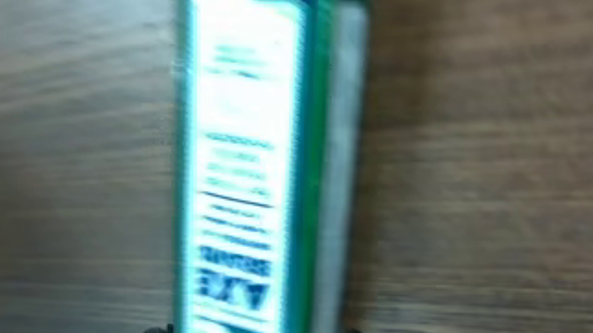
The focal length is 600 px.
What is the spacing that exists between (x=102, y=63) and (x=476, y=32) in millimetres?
93

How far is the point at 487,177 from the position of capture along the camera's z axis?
0.123 m

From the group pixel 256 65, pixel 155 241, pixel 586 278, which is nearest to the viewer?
pixel 256 65

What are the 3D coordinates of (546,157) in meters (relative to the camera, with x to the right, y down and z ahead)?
(0.048, -0.002, 0.118)

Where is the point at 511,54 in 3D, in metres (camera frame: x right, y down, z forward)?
(0.041, -0.022, 0.117)

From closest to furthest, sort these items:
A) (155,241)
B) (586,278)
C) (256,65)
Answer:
1. (256,65)
2. (586,278)
3. (155,241)

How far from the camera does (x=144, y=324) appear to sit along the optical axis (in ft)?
0.549

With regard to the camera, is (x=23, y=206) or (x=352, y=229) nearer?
(x=352, y=229)

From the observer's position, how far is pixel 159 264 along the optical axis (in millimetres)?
161

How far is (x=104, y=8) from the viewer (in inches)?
5.90

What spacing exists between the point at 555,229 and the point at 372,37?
0.052 meters

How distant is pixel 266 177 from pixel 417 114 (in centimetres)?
4.1

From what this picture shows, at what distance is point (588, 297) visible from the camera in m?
0.121

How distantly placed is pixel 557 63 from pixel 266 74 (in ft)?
0.184

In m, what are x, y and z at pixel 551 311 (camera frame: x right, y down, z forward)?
(0.051, 0.029, 0.124)

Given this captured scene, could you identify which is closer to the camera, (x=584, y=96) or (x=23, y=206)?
(x=584, y=96)

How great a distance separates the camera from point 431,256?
0.131m

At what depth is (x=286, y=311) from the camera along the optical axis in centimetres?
10.3

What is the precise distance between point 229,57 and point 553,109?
0.063 metres

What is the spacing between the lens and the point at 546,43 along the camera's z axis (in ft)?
0.373

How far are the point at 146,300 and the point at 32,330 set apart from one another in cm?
5.0

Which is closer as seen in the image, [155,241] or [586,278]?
[586,278]

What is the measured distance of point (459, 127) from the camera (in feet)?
0.404
